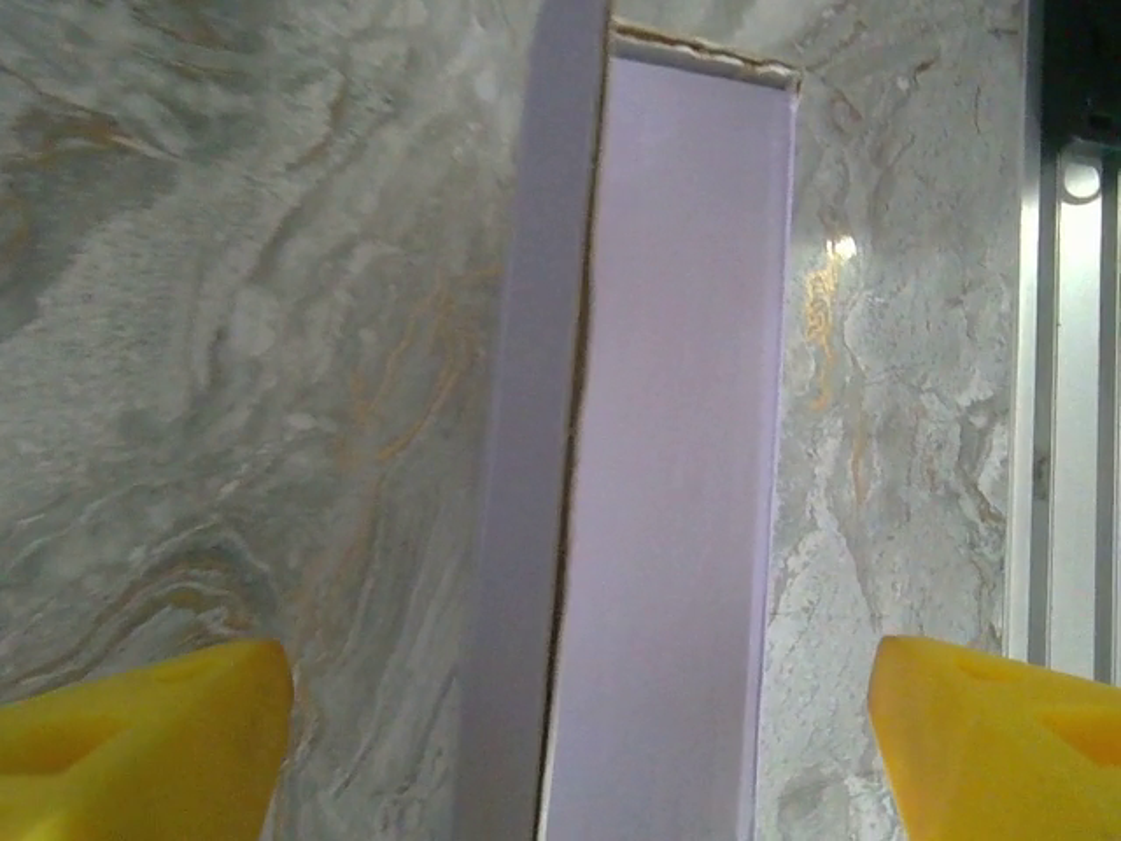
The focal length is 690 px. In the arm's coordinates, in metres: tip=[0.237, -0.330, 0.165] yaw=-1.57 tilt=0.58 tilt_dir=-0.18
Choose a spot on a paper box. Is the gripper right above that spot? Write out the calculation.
Paper box: pixel (675, 438)
Going straight down, the gripper lands at: (572, 668)
Gap right in the picture ≈ 0.015 m
Gap up in the picture ≈ 0.033 m
Picture right, in the arm's axes = (cos(yaw), sin(yaw)) = (cos(-1.57), sin(-1.57)) = (0.001, -1.000)
Picture up, in the arm's axes = (-sin(yaw), cos(yaw)) = (1.000, 0.001)
Move = gap right × picture right + gap up × picture up = 0.015 × (0.001, -1.000) + 0.033 × (1.000, 0.001) = (0.033, -0.015) m
Target = tip + move = (0.237, -0.330) + (0.033, -0.015) = (0.270, -0.345) m
Distance to move = √(0.033² + (-0.015)²) = 0.036 m
Lined up (within 0.02 m)? 0.036 ≥ 0.02, so no
